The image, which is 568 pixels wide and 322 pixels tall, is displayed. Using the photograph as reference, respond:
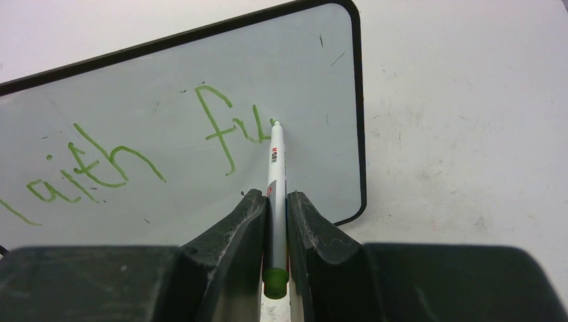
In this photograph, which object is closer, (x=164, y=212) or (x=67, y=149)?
(x=67, y=149)

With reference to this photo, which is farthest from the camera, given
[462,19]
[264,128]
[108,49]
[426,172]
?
[108,49]

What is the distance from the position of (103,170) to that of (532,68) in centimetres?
52.0

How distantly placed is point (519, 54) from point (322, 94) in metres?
0.382

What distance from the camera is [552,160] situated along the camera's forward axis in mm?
328

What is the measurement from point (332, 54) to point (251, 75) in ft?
0.177

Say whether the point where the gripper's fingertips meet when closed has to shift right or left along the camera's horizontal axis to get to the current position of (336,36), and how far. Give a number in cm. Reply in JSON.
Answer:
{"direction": "right", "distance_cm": 3.7}

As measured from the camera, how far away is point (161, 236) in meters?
0.252

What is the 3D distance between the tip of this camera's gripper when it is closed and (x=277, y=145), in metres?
0.044

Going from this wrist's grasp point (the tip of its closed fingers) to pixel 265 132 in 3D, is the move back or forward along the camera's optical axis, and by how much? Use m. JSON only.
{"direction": "forward", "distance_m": 0.060}

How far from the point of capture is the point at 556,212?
0.302 metres

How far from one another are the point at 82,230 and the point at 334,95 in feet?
0.725

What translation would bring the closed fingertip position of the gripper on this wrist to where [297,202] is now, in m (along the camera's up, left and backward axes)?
(0.001, -0.009, 0.031)

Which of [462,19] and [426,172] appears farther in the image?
[462,19]

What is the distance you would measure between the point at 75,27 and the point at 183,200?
0.506 metres

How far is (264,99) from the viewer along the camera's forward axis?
0.194 meters

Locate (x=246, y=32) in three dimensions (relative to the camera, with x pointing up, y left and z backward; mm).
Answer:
(73, 20, -166)

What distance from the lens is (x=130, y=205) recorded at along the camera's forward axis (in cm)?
22.2

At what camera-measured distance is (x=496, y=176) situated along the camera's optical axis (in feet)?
1.069

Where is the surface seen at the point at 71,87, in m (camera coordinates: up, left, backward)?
(0.041, 0.119, -0.162)

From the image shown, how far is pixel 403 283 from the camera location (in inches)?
1.17

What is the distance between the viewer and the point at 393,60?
420 millimetres

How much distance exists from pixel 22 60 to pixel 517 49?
0.791 meters

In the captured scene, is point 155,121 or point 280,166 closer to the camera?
point 280,166

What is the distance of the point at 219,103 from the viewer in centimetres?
18.8

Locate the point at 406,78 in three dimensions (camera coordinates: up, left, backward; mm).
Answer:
(114, -174, -402)

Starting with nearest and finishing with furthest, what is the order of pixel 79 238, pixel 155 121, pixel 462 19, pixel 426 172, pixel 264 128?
pixel 155 121 < pixel 264 128 < pixel 79 238 < pixel 426 172 < pixel 462 19
